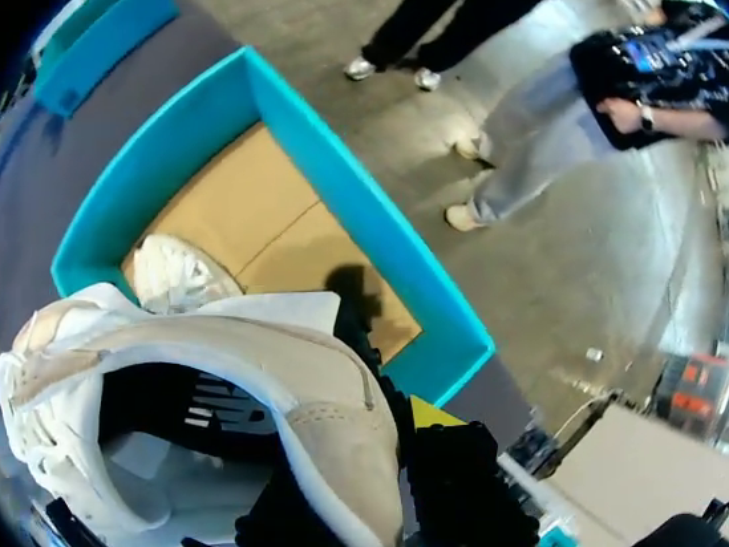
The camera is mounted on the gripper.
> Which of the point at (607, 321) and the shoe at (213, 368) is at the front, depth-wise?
the shoe at (213, 368)
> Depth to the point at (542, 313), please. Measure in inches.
51.5 in
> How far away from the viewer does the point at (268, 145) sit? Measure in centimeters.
31.4 cm
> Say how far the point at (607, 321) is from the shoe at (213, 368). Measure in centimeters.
229.6 cm
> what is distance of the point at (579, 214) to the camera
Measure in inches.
53.6 in
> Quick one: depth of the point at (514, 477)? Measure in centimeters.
89.0 cm
